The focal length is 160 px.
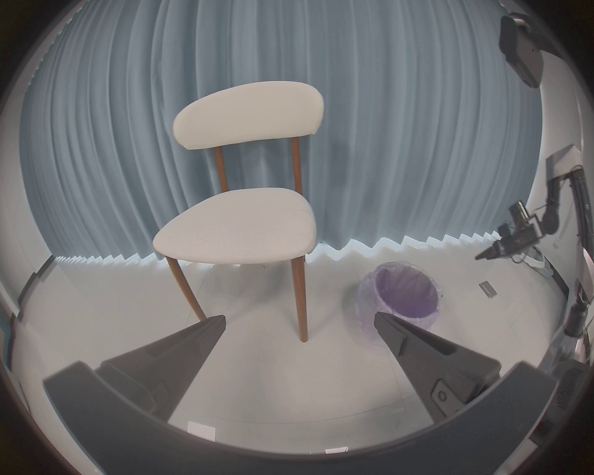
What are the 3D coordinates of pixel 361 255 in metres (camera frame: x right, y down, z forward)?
(0.394, 0.110, 0.941)

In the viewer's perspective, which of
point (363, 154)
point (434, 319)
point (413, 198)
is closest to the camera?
point (434, 319)

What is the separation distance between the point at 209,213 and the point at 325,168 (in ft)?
1.663

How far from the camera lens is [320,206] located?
0.771m

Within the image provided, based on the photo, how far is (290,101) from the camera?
1.221 ft

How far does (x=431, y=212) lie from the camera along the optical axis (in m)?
0.834

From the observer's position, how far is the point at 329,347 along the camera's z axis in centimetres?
53.7

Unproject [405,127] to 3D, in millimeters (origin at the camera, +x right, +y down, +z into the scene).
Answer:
(499, -510, 557)

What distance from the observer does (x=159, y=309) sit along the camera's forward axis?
613mm

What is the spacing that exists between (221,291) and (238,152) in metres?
0.708

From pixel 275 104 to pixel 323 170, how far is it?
34.9 cm

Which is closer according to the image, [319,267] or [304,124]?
[304,124]

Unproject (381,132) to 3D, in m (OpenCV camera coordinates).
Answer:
(0.385, -0.480, 0.595)

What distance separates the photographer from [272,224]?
13.04 inches

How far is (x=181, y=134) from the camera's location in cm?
38.6

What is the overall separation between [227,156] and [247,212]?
382 mm

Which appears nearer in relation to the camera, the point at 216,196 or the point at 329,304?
the point at 216,196

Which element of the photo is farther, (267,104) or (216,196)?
(216,196)

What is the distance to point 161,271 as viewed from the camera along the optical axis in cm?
85.1

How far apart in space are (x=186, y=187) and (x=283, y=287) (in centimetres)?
67.3

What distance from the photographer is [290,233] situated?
0.997ft

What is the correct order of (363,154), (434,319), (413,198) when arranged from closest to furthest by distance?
1. (434,319)
2. (363,154)
3. (413,198)

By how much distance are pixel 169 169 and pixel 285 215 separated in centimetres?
60.7
